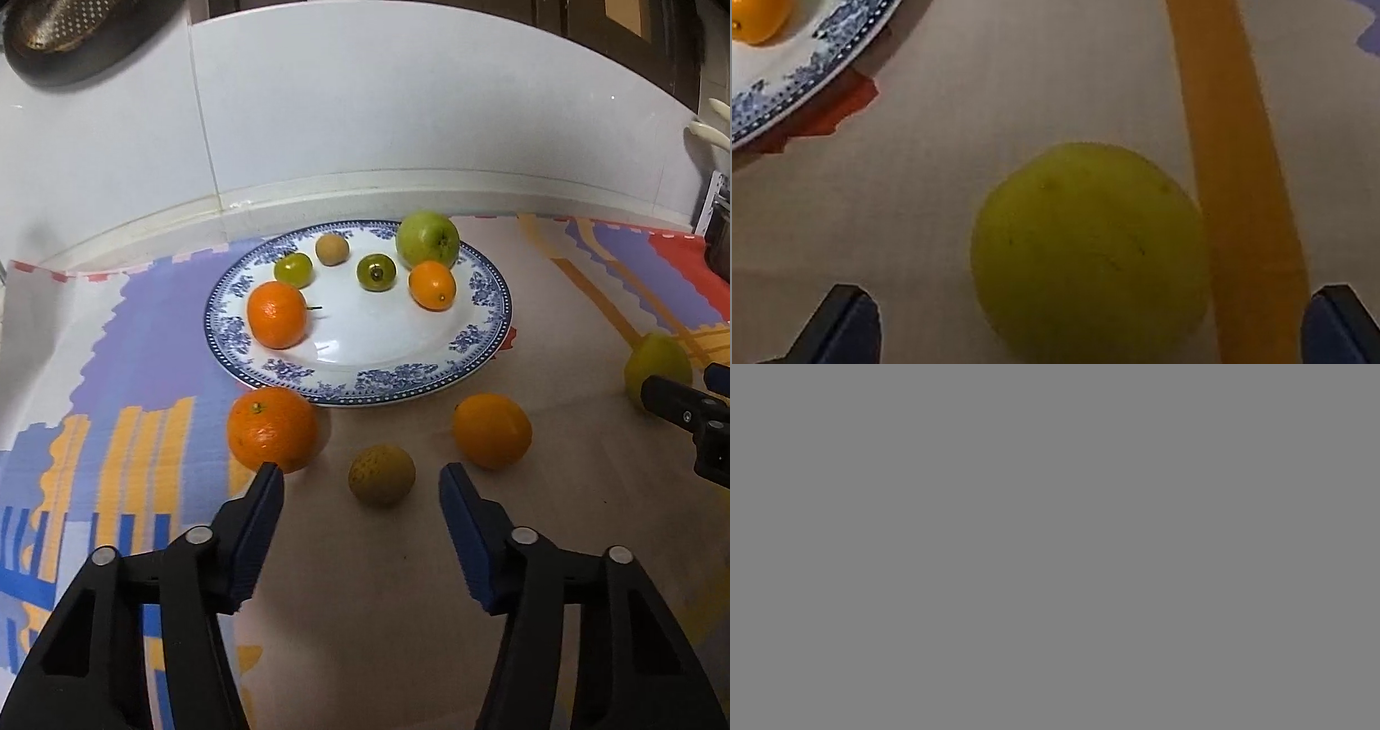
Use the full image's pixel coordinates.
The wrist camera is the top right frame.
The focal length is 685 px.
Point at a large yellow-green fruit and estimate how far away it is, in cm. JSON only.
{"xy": [1089, 268], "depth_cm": 12.1}
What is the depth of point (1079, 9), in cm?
23.4
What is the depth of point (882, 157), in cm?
19.3
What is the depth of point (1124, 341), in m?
0.122
